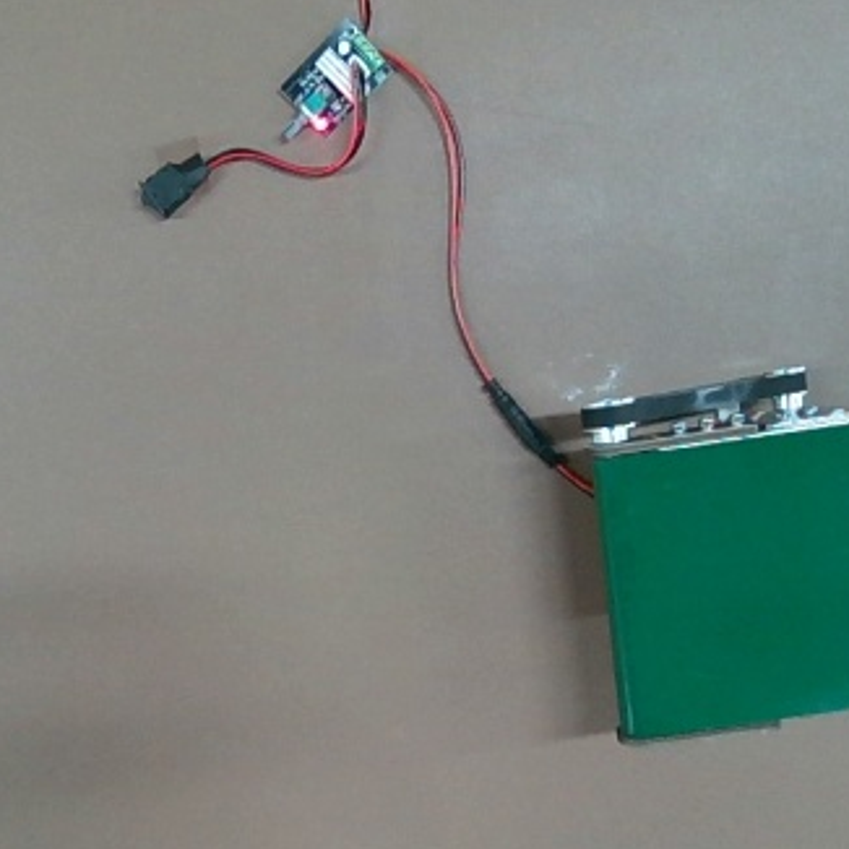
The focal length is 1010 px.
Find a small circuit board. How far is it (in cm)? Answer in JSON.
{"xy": [321, 87], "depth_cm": 52.8}
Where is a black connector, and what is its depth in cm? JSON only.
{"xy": [165, 191], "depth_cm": 53.6}
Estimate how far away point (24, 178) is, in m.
0.549
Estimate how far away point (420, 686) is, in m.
0.592
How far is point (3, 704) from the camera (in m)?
0.601
